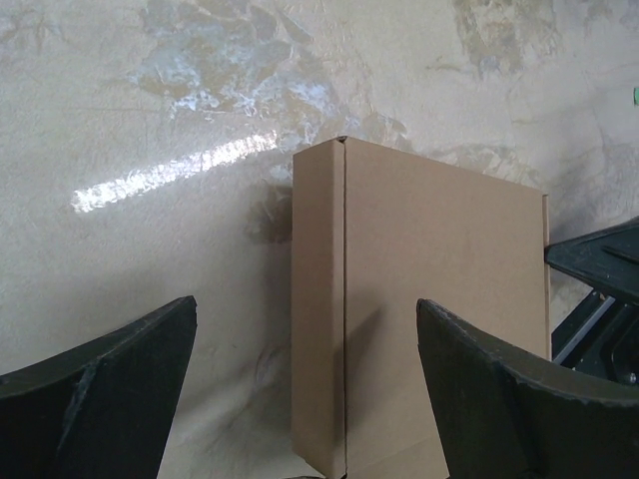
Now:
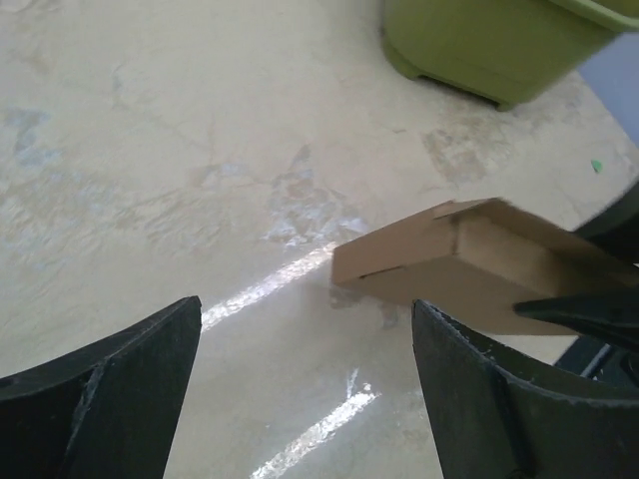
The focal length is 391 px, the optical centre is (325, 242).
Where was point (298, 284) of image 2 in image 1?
[189, 188]
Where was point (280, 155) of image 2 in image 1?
out of view
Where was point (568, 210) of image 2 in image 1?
[596, 147]
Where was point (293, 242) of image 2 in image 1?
[191, 103]
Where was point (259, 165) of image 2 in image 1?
out of view
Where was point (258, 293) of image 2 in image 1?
[98, 194]
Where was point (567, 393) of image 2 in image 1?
on the gripper
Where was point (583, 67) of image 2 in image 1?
out of view
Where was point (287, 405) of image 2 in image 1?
hidden
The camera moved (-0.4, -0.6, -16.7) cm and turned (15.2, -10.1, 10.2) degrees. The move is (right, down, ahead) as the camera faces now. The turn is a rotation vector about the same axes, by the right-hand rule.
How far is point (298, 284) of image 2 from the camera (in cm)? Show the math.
In image 1: (189, 188)
Lens distortion: small
Without the rotation = (189, 188) rotated by (-15.2, 10.1, -10.2) degrees = (264, 310)
Disparity in x = 264 − 298 = -34 px
Pixels from centre = 264 − 325 = -61 px
Depth = (focal length × move right − pixels from centre × move ahead) / disparity = (391 × (-0.4) − (-61) × (-16.7)) / (-34) = (-156.4 − 1018.7) / (-34) = -1175.1 / (-34) = 34.6 cm
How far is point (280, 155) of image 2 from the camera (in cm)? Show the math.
In image 1: out of view, so can't triangulate
Depth by eye ≈ 39.6 cm
